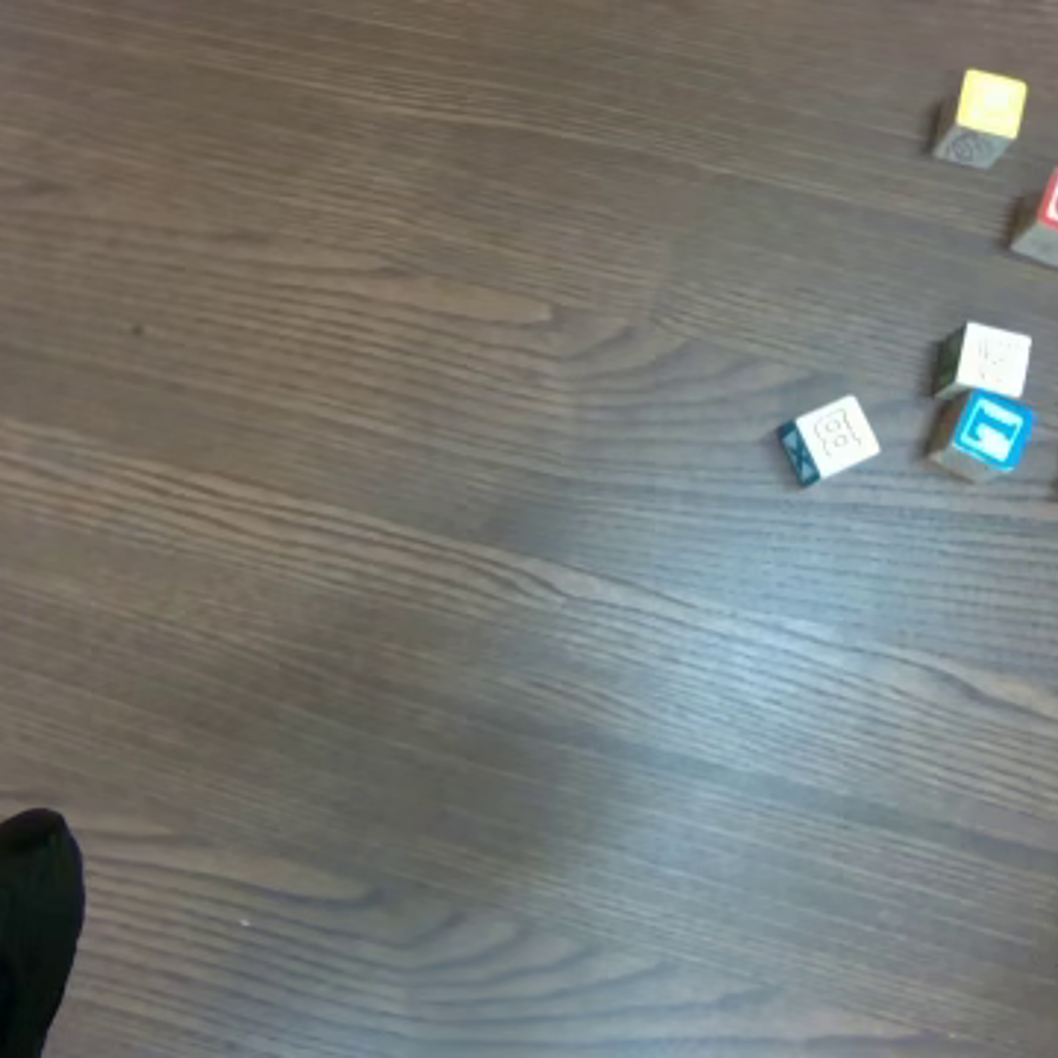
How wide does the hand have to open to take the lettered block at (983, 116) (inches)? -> 1.4 inches
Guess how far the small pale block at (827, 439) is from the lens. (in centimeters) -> 42.8 centimeters
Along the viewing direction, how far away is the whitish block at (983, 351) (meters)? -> 0.434 meters
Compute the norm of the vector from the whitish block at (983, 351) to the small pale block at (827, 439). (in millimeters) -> 84 millimeters
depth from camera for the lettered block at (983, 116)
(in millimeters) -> 450 millimeters
